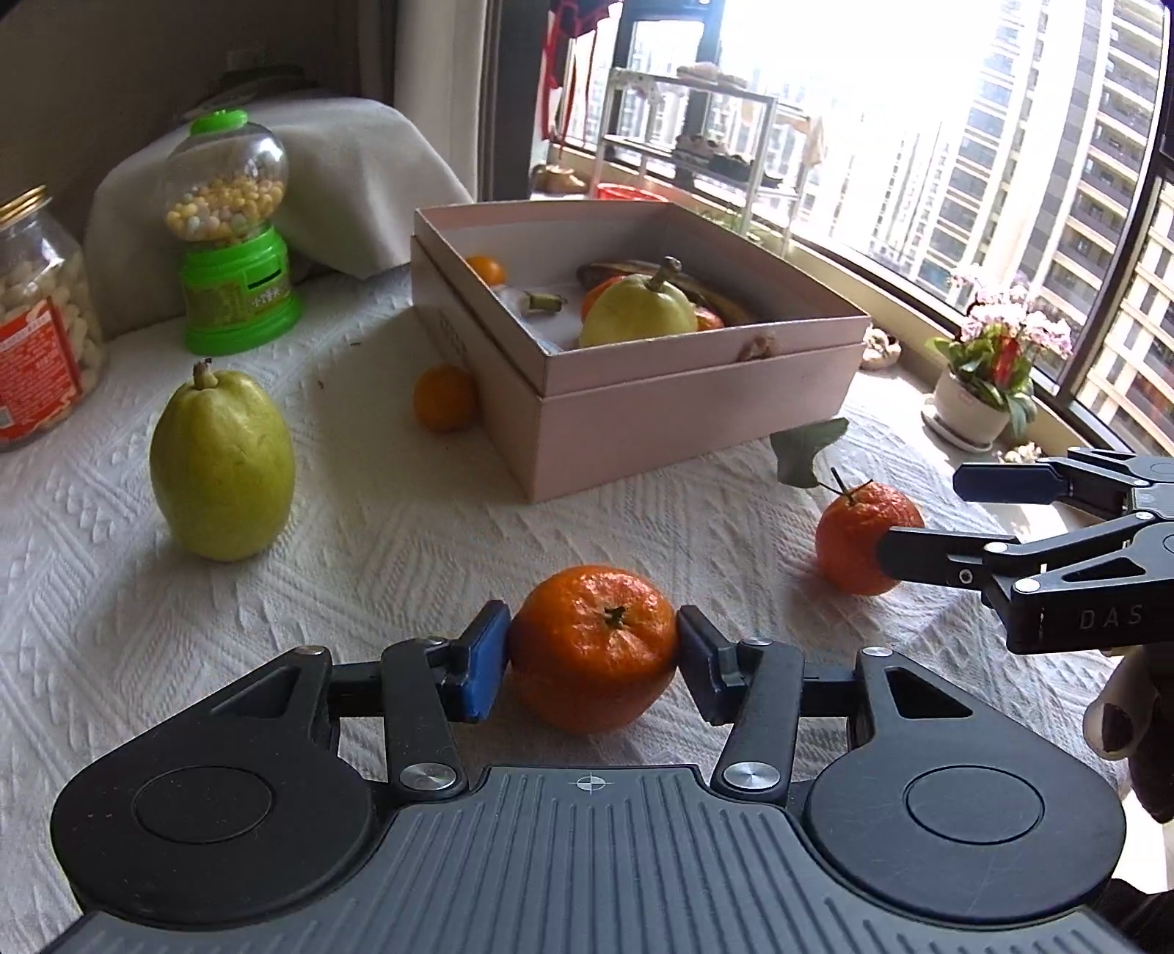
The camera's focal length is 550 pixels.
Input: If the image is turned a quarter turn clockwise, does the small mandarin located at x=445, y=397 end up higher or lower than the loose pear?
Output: lower
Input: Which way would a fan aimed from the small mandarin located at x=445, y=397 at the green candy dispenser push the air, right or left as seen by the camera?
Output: left
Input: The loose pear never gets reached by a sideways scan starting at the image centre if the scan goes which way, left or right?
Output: right
